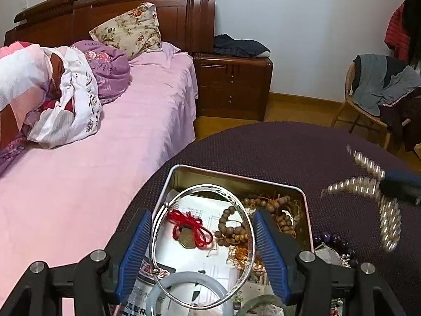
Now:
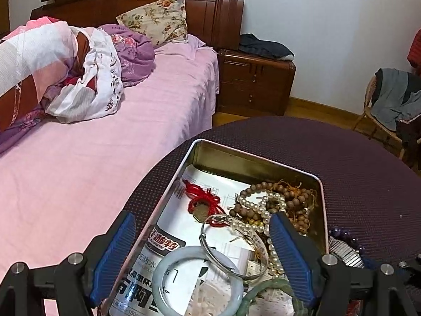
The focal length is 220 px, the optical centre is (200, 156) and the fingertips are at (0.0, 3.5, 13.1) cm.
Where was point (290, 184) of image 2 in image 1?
[273, 198]
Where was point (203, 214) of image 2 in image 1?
[188, 239]
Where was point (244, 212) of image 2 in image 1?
[230, 232]
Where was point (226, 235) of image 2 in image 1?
[214, 257]
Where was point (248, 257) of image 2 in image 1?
[237, 276]
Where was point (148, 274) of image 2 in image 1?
[143, 304]
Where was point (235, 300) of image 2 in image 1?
out of view
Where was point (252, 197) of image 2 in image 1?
[235, 214]
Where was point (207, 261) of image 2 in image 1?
[198, 285]
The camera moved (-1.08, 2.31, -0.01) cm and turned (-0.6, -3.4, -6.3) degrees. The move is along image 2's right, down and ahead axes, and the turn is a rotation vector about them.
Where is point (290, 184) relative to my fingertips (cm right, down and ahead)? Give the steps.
In image 1: (273, 198)
Lens distortion: small
With the camera's turn undone = (273, 198) rotated by (0.6, 3.4, 6.3) degrees = (283, 205)
Shift in y = 205 - 184 = 21 px
Pixels from centre = 205 - 156 = 49 px
Depth = (focal length * move down - pixels from centre * move ahead) / shift = (220 * 2.31 - 49 * (-0.01)) / 21 = (508.2 - (-0.49)) / 21 = 508.69 / 21 = 24.2 cm
Right of the camera ≈ 10.6 cm
Down from the camera ≈ 3.3 cm
Offset = (right, down, depth) - fingertips = (10.6, 3.3, 24.2) - (0.0, 3.5, 13.1) = (10.6, -0.2, 11.1) cm
If I closed now, would that point be between the fingertips? no
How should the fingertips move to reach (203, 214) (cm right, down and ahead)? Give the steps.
In image 1: (188, 239)
Lens distortion: too large to triangulate
Depth ≈ 21.5 cm
Right of the camera = (x - centre x) * depth / focal length = (203 - 200) * 21.5 / 220 = 0.3 cm
Down from the camera = (y - centre y) * depth / focal length = (214 - 156) * 21.5 / 220 = 5.7 cm
Offset = (right, down, depth) - fingertips = (0.3, 5.7, 21.5) - (0.0, 3.5, 13.1) = (0.3, 2.2, 8.4) cm
If I closed now, would that point be between the fingertips? no
